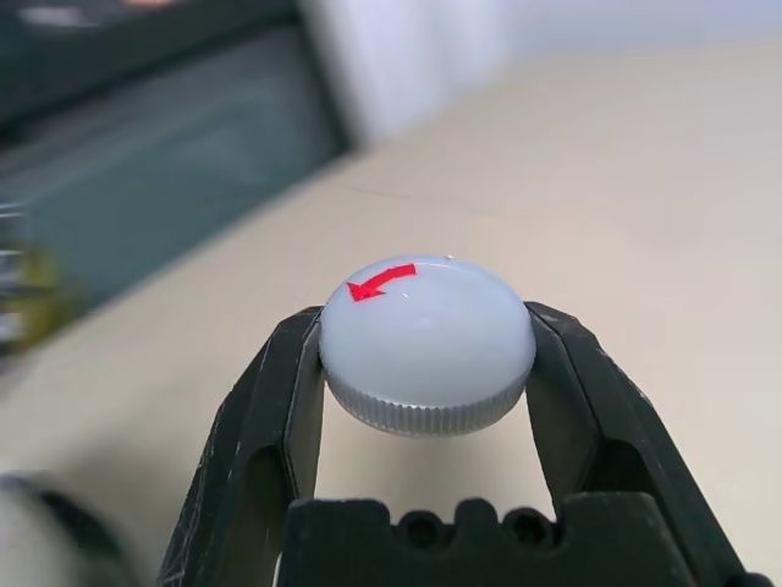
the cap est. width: 5 cm
